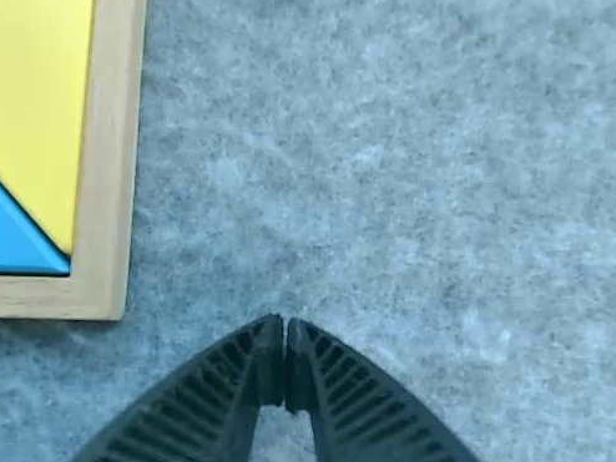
* **straight-line distance the grey carpet at column 429, row 151 to the surface at column 408, row 290:** 3.6 centimetres
* **the grey carpet at column 429, row 151 depth estimate:** 14.2 centimetres
* **depth at the surface at column 38, row 440:** 13.5 centimetres
* **the surface at column 357, row 324 depth:** 13.6 centimetres
* **distance the surface at column 178, row 95 to the surface at column 589, row 9:** 11.0 centimetres
* **depth to the surface at column 321, row 161:** 14.2 centimetres
* **measured distance the surface at column 326, row 194 to the surface at column 357, row 324:** 3.3 centimetres
